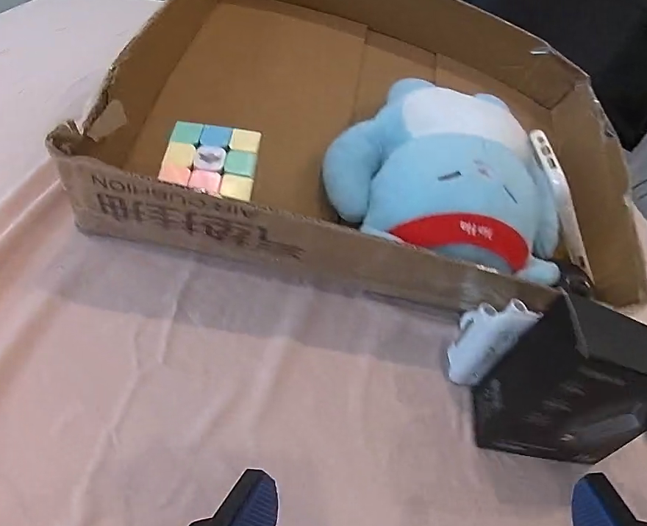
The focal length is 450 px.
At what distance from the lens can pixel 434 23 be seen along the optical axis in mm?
432

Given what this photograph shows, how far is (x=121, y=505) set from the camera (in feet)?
0.52

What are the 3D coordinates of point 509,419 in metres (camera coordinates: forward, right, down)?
(0.209, 0.096, 0.081)

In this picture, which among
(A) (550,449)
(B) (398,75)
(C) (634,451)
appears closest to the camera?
(A) (550,449)

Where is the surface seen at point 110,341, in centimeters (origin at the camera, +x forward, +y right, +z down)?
(21.8, -11.5, 3.6)

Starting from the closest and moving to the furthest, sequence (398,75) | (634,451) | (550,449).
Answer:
(550,449) < (634,451) < (398,75)

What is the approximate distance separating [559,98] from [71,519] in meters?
0.59

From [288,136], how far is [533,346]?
0.24m

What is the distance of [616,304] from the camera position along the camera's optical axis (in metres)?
0.30

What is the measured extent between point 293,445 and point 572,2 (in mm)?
1258

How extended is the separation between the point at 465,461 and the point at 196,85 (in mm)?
338

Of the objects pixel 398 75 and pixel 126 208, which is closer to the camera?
pixel 126 208

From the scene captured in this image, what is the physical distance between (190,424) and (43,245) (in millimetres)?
158

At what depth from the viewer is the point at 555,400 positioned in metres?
0.19

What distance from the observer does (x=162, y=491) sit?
17.0cm

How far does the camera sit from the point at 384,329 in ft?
0.91

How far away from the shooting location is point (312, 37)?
412mm

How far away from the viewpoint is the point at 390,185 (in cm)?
27.7

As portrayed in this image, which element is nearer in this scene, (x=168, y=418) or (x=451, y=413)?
(x=168, y=418)

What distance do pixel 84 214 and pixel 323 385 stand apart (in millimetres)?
175

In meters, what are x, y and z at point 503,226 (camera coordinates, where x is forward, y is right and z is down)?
(0.245, 0.102, -0.024)

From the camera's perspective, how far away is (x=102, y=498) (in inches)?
6.24

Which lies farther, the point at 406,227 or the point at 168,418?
the point at 406,227
